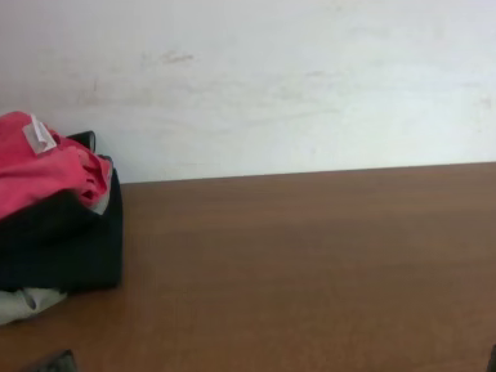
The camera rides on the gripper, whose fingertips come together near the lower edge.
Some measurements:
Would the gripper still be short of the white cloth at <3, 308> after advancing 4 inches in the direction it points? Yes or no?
Yes

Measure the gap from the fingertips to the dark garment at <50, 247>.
14.0 inches

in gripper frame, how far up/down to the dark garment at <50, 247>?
Down 4.6 inches

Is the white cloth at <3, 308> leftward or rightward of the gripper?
Left

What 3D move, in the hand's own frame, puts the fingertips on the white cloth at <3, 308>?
Left 9.1 inches; down 5.5 inches; forward 7.9 inches

